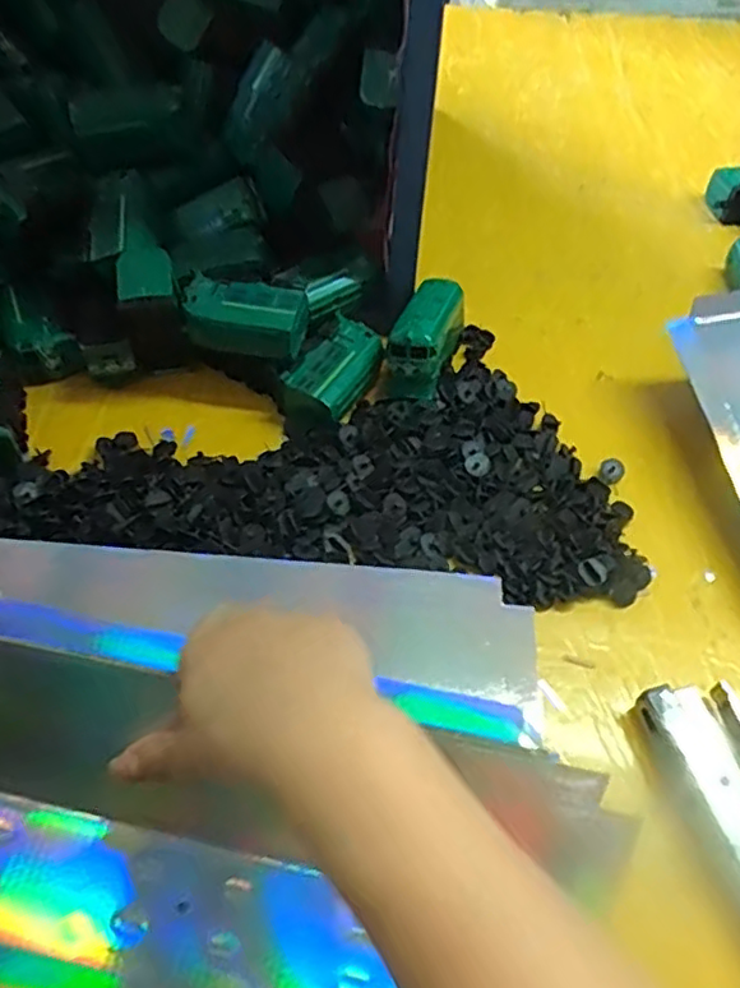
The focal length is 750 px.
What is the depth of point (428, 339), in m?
0.578
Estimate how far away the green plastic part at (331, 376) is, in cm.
59.2
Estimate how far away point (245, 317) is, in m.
0.551
